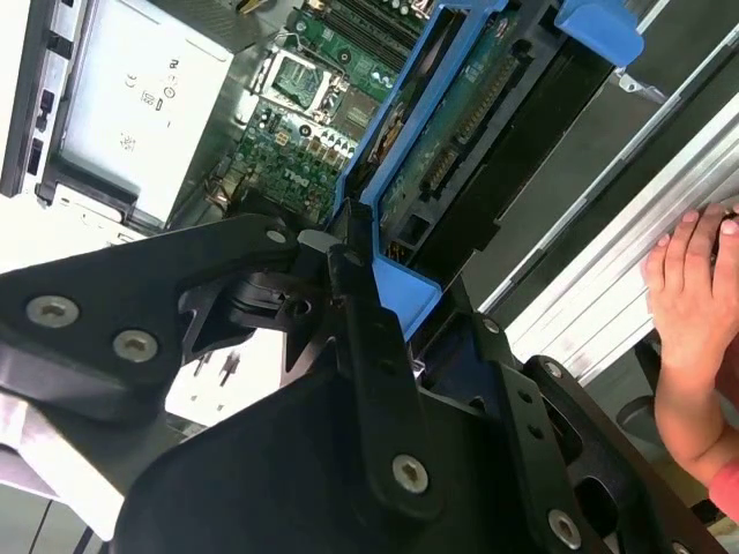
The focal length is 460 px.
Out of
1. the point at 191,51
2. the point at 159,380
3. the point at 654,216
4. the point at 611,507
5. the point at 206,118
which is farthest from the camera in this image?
the point at 654,216

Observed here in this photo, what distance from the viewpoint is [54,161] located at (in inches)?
11.74

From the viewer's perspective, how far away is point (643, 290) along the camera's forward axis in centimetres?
54.4

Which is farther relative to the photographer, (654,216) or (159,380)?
(654,216)

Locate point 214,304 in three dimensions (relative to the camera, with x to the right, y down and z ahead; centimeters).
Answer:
(-3.3, 0.6, 10.0)

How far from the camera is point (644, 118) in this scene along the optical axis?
0.925 feet

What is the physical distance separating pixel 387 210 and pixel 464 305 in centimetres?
3.7

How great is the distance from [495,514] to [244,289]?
0.066 metres

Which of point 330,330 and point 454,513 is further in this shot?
point 330,330

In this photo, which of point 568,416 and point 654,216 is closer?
point 568,416

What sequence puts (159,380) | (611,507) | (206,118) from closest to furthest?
(159,380)
(611,507)
(206,118)

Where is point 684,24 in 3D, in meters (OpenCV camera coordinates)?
(0.225, -0.178, 0.322)

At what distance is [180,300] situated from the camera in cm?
8.3

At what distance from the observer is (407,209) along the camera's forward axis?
0.126 metres

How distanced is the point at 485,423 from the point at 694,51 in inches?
13.12

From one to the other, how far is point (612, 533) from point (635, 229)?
0.493 m

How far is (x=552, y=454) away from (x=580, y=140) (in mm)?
346

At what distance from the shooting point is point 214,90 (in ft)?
0.911

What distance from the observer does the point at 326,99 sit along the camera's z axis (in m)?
0.410

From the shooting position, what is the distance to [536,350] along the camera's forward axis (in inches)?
23.48

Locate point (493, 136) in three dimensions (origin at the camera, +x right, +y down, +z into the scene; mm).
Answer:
(31, -34, 112)

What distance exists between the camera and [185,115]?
28.6 centimetres

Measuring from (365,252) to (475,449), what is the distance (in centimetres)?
5.6
